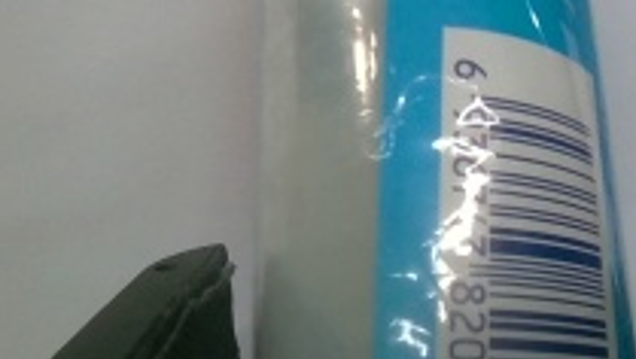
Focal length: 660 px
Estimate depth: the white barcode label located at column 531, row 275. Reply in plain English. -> The camera sees the white barcode label located at column 531, row 275 at a depth of 8.2cm.
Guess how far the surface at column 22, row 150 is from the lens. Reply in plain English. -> The estimated depth of the surface at column 22, row 150 from the camera is 13.7cm.
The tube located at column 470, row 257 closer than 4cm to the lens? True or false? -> False.
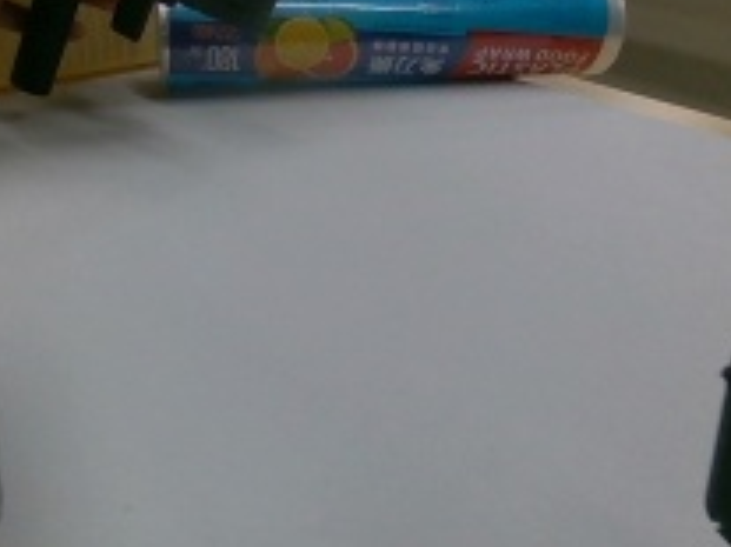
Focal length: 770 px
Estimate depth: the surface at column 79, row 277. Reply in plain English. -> The camera sees the surface at column 79, row 277 at a depth of 28.4cm.
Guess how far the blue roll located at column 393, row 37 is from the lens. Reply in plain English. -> The estimated depth of the blue roll located at column 393, row 37 from the camera is 49.4cm.
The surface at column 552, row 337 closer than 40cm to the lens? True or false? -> True.
